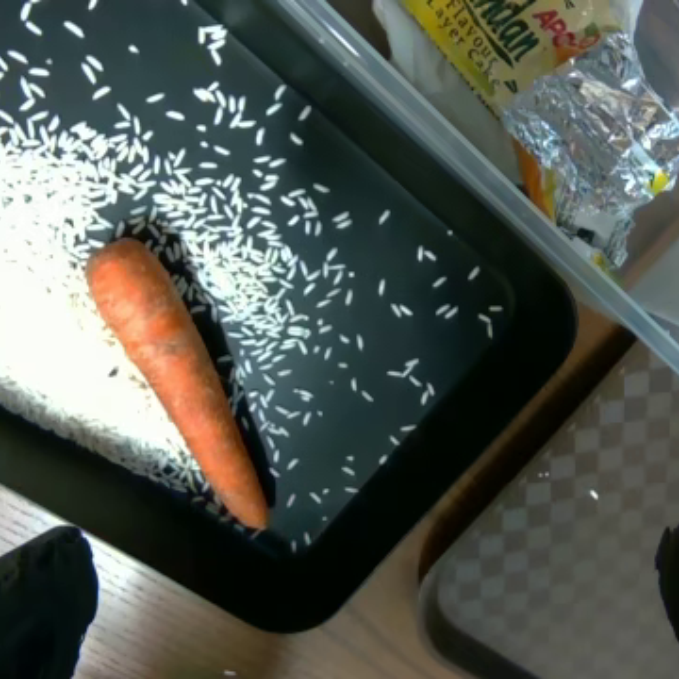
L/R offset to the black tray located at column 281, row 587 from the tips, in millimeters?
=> From here, 41 mm left.
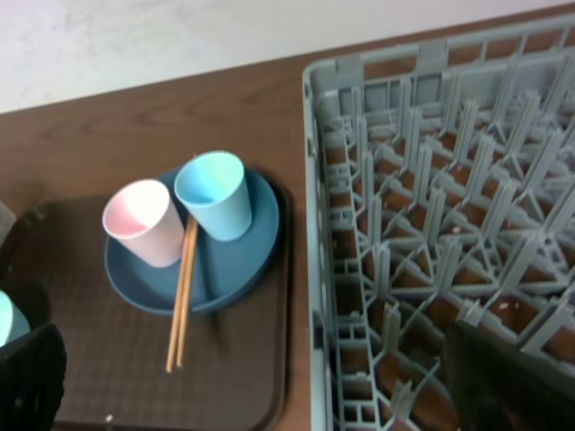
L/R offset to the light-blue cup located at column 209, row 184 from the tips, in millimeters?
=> From here, 43 mm left.
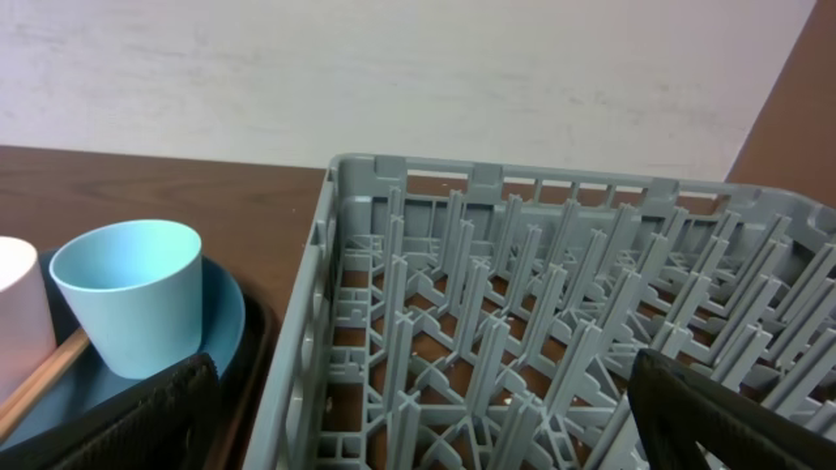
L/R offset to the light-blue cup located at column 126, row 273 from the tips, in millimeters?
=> From here, 192 mm left.
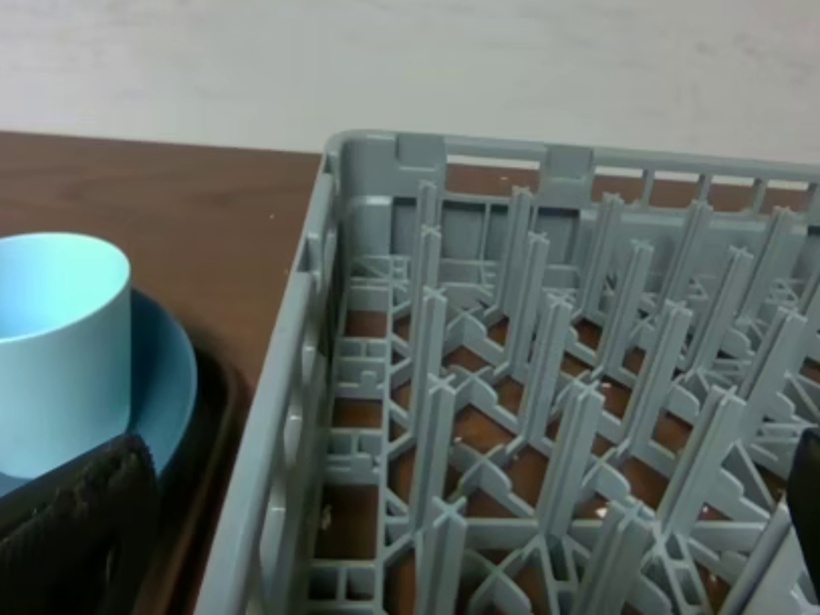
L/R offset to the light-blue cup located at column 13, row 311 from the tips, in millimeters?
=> From here, 192 mm left.
